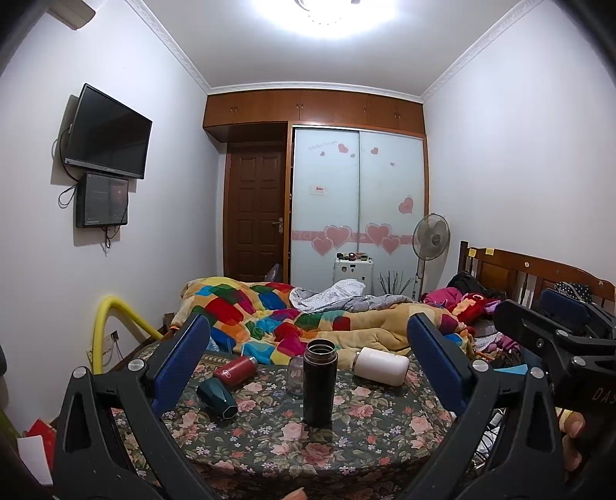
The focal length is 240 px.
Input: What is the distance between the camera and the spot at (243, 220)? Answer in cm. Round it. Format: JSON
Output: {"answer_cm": 301}
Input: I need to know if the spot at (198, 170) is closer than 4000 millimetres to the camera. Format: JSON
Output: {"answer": true}
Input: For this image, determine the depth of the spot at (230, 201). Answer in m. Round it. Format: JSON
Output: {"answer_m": 2.98}
